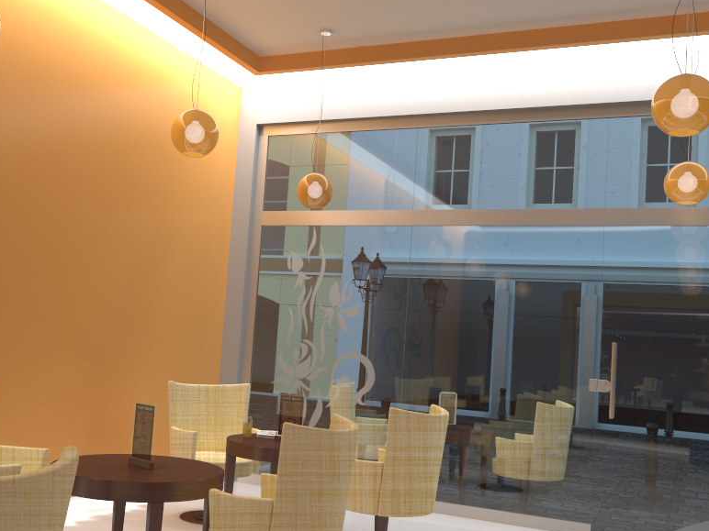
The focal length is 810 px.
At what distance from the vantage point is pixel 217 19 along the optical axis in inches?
266

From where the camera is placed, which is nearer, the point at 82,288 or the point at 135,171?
the point at 82,288

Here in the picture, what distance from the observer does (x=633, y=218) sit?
6.68m

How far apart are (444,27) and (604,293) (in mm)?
2512

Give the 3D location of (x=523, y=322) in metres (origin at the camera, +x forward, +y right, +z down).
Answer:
(6.92, 1.42, 0.48)

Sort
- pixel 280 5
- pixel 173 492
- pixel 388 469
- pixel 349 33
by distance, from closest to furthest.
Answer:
pixel 173 492 → pixel 388 469 → pixel 280 5 → pixel 349 33

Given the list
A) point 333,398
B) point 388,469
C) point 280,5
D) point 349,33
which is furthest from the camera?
point 333,398

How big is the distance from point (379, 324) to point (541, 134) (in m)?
2.16

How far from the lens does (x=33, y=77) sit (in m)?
5.54

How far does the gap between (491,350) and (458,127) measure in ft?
6.58

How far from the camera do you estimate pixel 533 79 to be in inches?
277

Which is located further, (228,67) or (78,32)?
(228,67)

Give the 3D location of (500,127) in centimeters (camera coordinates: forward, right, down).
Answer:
(719, 127, -120)

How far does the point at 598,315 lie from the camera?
6701 millimetres

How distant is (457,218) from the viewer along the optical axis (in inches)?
285

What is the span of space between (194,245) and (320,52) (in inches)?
82.1

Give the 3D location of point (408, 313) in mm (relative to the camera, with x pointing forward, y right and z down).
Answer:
(7308, 478, 428)

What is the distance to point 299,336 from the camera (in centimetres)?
768

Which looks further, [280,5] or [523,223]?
[523,223]

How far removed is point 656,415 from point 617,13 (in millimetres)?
3093

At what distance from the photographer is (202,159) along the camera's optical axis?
7516 mm

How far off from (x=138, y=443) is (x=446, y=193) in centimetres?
403

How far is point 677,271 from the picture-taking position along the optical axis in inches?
257
